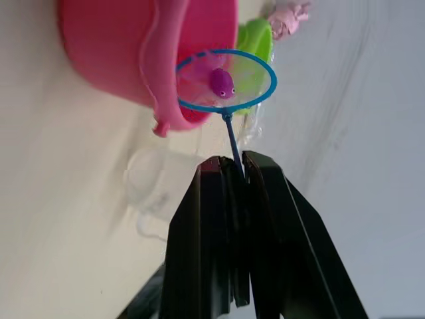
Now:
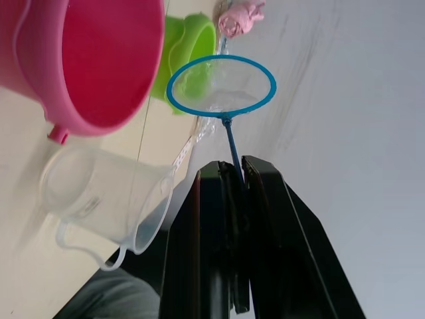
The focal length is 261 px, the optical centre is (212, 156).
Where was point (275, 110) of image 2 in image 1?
[324, 109]
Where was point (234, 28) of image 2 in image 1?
[281, 30]
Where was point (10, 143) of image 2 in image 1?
[104, 143]
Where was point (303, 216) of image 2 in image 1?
on the gripper
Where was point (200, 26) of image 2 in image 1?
[261, 29]
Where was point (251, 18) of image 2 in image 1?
[297, 18]
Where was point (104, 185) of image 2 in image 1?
[175, 180]
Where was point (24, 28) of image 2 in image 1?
[148, 40]
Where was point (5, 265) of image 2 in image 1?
[95, 250]
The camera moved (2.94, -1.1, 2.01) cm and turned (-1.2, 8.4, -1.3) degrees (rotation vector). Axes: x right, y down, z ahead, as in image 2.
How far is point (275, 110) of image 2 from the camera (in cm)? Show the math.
In image 1: (324, 109)
Lens distortion: small
With the camera's turn undone = (324, 109) rotated by (1.2, -8.4, 1.3) degrees = (282, 108)
Disparity in x = 282 - 275 = 7 px, too small to triangulate
Estimated depth ≈ 78.5 cm
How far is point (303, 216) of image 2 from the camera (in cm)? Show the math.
In image 1: it moves with the camera, so can't triangulate
Estimated depth ≈ 6.4 cm
